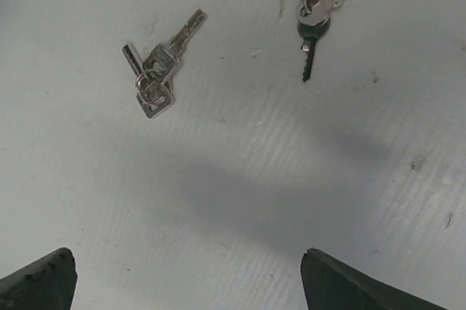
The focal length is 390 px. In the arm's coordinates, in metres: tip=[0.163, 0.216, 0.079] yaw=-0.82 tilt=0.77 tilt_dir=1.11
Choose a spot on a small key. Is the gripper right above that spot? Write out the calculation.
Small key: at (312, 35)
Spot straight below the gripper: (227, 226)
Gap right in the picture ~ 0.038 m
Gap up in the picture ~ 0.094 m
Picture right, in the arm's axes = (cos(yaw), sin(yaw)) = (cos(-0.82), sin(-0.82)) = (0.682, -0.731)
Picture up, in the arm's axes = (-sin(yaw), cos(yaw)) = (0.731, 0.682)
Move = gap right * picture right + gap up * picture up = 0.038 * (0.682, -0.731) + 0.094 * (0.731, 0.682) = (0.095, 0.036) m
Target = tip + move = (0.163, 0.216) + (0.095, 0.036) = (0.258, 0.252) m
Distance to move = sqrt(0.095**2 + 0.036**2) = 0.102 m
Lined up (within 0.02 m)? 0.102 >= 0.02, so no
